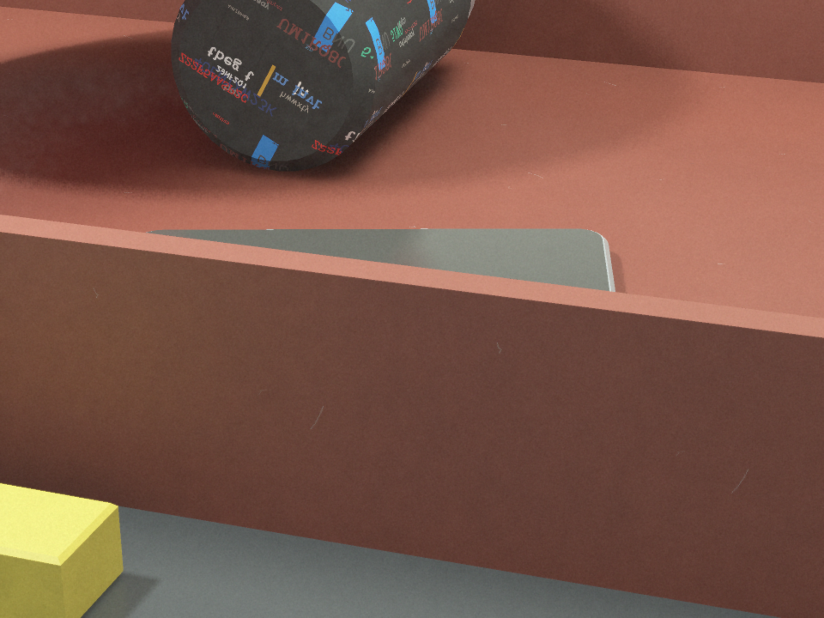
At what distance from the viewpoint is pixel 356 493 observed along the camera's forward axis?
549mm

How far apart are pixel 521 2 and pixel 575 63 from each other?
3.4 centimetres

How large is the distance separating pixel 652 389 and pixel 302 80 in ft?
0.955

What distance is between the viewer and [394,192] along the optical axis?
770 millimetres

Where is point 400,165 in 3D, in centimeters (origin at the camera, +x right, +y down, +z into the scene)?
(-0.4, -5.2, 79.5)

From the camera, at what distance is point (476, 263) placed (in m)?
0.692

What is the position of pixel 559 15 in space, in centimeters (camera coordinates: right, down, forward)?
(6.1, -12.1, 89.8)

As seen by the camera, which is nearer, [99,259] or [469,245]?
[99,259]

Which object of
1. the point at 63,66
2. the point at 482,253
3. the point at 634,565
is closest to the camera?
the point at 634,565

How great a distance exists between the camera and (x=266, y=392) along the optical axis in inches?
21.50

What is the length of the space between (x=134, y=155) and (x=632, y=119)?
0.190 m

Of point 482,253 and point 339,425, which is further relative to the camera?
point 482,253

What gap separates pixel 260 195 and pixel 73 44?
0.657 feet

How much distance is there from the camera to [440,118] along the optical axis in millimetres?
840

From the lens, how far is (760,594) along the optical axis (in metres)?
0.522

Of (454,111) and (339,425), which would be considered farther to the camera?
(454,111)

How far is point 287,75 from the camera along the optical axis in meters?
0.767

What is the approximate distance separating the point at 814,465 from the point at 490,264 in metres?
0.205

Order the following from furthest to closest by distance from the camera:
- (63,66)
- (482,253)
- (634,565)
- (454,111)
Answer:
(63,66) → (454,111) → (482,253) → (634,565)

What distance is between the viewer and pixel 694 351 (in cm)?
50.2

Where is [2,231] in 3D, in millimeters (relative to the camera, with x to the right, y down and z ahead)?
(-104, -20, 554)

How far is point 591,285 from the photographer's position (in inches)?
26.56

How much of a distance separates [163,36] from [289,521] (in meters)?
0.425
